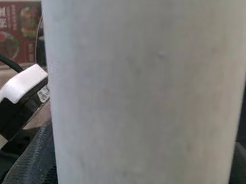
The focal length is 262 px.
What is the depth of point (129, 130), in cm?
5.1
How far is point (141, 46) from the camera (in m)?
0.051
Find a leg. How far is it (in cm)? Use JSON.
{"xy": [154, 98], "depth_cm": 5.2}
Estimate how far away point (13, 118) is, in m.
0.174
